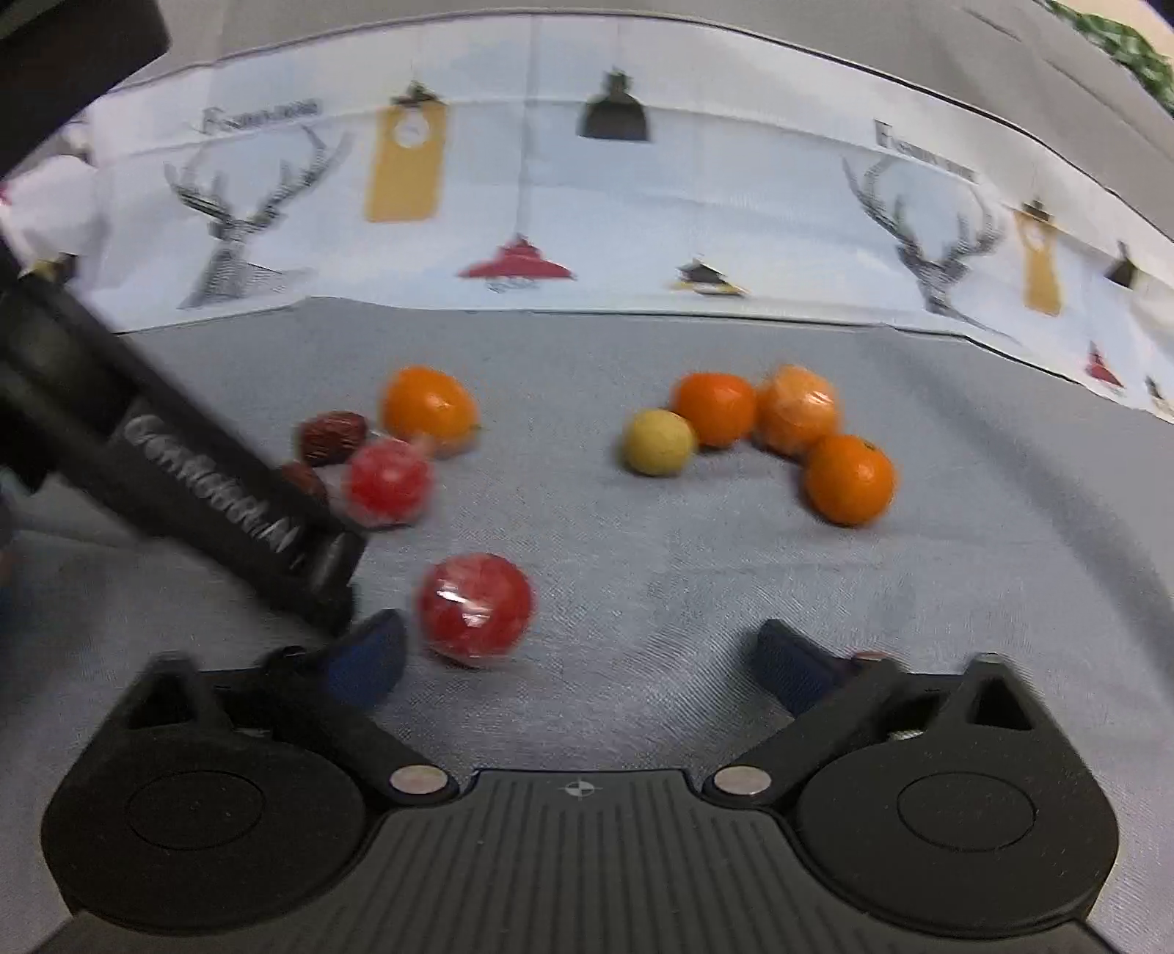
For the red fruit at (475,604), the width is three centimetres.
